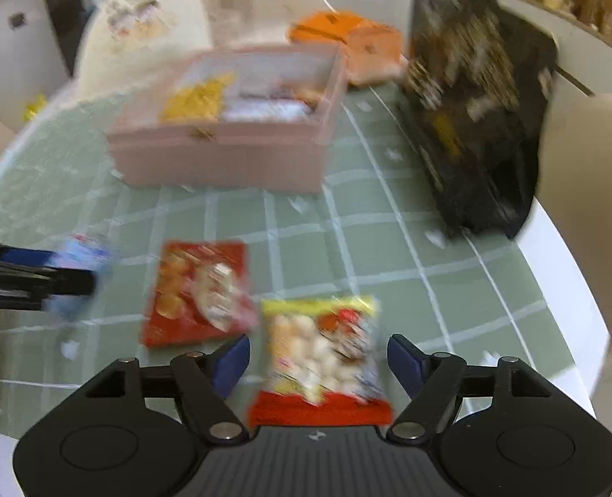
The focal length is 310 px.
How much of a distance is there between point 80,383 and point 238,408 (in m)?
0.121

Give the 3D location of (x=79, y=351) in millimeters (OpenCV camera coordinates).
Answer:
(-167, 72, 173)

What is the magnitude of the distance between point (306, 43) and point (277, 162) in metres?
0.201

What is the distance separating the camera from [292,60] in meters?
0.329

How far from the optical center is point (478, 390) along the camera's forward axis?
0.072 metres

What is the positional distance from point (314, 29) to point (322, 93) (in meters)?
0.141

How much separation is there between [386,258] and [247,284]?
0.094m

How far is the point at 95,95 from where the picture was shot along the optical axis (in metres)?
0.466

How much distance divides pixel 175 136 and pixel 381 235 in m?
0.176

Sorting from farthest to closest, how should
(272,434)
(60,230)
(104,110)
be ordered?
(104,110), (60,230), (272,434)

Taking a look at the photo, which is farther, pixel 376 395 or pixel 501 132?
pixel 501 132

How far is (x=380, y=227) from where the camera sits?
0.724 feet

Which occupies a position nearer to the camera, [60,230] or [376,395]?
[376,395]

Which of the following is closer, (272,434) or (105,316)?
(272,434)

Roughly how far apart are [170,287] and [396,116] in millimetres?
287

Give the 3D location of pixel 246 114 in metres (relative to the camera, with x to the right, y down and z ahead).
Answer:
(-0.056, -0.124, 0.265)

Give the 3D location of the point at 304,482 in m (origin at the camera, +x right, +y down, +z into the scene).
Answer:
(-0.001, 0.039, 0.041)

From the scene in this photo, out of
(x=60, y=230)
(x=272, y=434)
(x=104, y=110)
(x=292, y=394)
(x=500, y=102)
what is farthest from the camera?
(x=104, y=110)

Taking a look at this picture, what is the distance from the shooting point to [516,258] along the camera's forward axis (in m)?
0.196

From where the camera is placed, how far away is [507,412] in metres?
0.052

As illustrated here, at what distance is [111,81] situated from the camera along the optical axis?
45.3 centimetres

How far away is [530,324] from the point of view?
6.45 inches

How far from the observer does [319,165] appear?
0.723 ft
